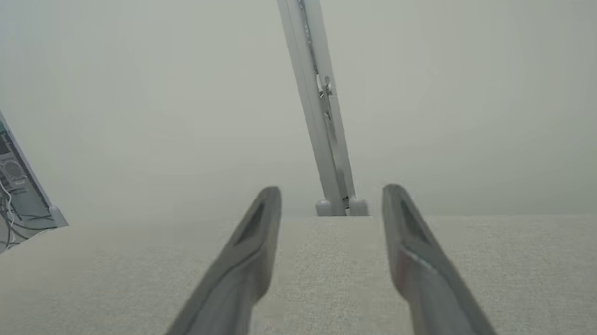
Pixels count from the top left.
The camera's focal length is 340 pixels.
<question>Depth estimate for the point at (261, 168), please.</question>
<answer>0.798 m</answer>
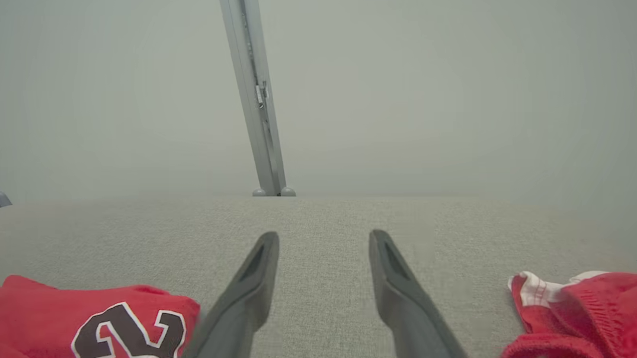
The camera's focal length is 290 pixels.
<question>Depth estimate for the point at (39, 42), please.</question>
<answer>0.725 m</answer>
